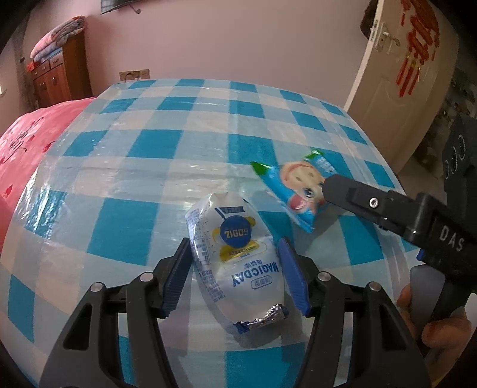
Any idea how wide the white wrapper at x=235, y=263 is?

0.052 m

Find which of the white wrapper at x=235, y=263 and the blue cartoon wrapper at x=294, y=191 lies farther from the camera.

The blue cartoon wrapper

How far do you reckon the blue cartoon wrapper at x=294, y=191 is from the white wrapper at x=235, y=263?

0.072 m

